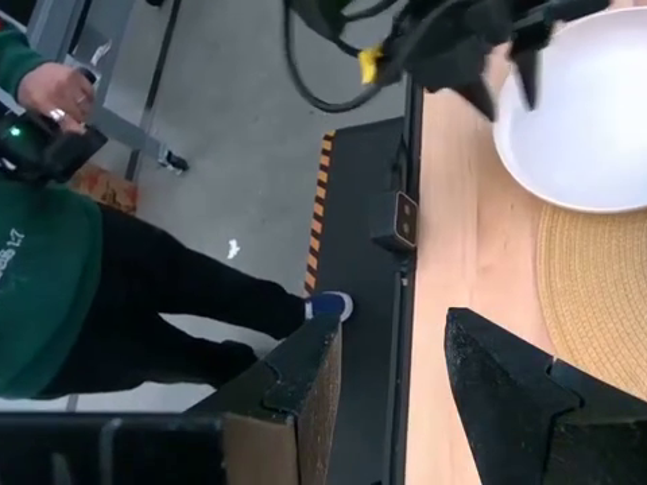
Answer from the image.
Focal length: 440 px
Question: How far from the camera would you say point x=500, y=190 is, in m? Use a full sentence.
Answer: Point x=500, y=190 is at a depth of 0.386 meters.

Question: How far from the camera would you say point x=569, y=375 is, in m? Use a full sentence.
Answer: Point x=569, y=375 is at a depth of 0.067 meters.

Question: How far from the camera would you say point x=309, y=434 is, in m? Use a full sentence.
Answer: Point x=309, y=434 is at a depth of 0.063 meters.

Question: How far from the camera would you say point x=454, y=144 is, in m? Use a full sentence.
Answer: Point x=454, y=144 is at a depth of 0.425 meters.

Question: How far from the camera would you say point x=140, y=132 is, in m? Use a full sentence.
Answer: Point x=140, y=132 is at a depth of 1.889 meters.

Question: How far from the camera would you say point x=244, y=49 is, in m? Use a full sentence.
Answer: Point x=244, y=49 is at a depth of 2.118 meters.

